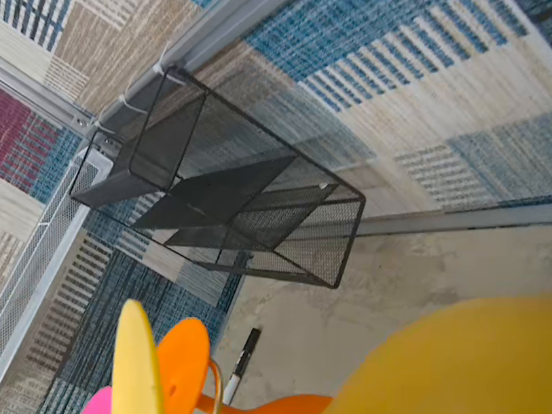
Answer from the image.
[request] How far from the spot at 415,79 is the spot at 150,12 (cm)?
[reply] 28.6
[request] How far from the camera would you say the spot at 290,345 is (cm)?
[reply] 72.3
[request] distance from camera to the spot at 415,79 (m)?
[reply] 0.501
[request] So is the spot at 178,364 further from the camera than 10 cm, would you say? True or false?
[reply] true
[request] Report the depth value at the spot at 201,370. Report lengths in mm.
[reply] 225
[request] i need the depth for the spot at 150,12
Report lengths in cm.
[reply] 51.4
